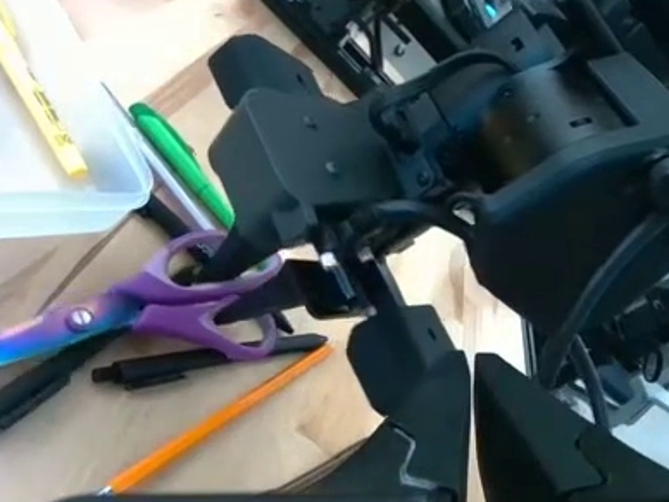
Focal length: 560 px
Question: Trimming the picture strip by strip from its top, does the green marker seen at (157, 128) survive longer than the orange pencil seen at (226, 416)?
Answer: no

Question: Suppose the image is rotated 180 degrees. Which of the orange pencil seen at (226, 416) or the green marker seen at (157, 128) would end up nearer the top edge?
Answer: the orange pencil

